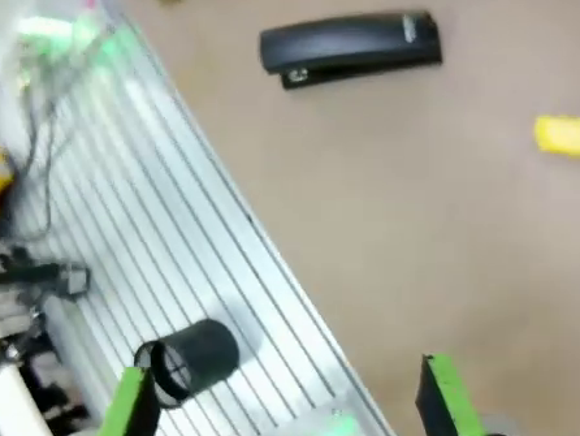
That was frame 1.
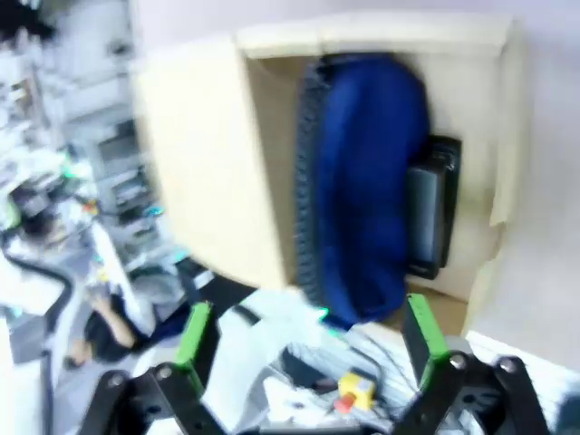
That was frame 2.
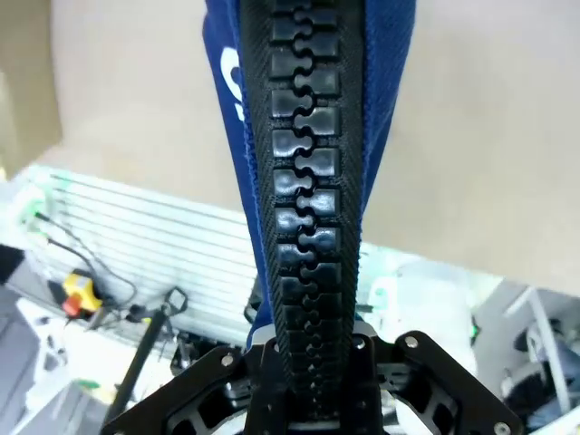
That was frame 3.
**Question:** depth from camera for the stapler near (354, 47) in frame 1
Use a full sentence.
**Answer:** The range from the camera to the stapler near (354, 47) in frame 1 is 0.283 meters.

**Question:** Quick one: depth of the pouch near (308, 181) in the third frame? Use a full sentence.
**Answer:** From where the picture was taken, the pouch near (308, 181) in the third frame is about 0.064 meters away.

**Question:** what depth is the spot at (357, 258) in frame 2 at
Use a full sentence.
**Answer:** The range from the camera to the spot at (357, 258) in frame 2 is 0.243 meters.

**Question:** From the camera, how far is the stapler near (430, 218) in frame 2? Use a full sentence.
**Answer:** The z-distance from the camera to the stapler near (430, 218) in frame 2 is 0.233 meters.

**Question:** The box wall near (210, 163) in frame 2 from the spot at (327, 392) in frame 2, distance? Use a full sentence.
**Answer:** Taking depth into account, the box wall near (210, 163) in frame 2 and the spot at (327, 392) in frame 2 are 0.714 meters apart.

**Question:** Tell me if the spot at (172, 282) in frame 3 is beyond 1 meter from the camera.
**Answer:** nope

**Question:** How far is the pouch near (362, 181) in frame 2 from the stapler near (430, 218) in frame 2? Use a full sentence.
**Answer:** The segment joining the pouch near (362, 181) in frame 2 and the stapler near (430, 218) in frame 2 has a length of 0.063 meters.

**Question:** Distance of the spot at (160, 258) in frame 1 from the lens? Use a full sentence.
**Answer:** Relative to the camera, the spot at (160, 258) in frame 1 sits at a depth of 0.594 meters.

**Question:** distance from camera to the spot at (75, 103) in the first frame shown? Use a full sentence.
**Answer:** The z-distance from the camera to the spot at (75, 103) in the first frame shown is 0.655 meters.

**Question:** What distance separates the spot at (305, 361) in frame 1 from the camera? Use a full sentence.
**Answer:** Measured from the camera, the spot at (305, 361) in frame 1 is 0.514 meters away.

